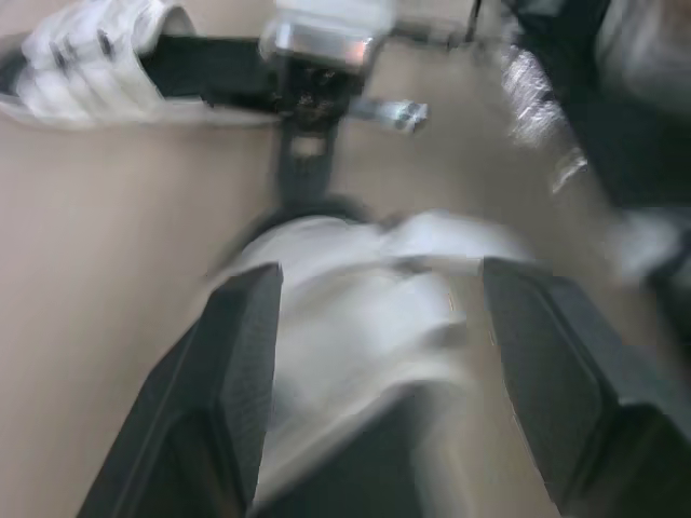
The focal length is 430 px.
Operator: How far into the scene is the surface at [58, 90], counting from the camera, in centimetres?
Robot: 27.4 centimetres
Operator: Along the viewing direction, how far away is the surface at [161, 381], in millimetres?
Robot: 63 millimetres
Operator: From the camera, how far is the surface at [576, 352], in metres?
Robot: 0.062 metres
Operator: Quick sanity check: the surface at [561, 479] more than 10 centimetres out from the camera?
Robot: nope
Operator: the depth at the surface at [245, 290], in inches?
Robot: 3.0 inches
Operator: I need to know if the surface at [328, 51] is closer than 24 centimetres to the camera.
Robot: yep
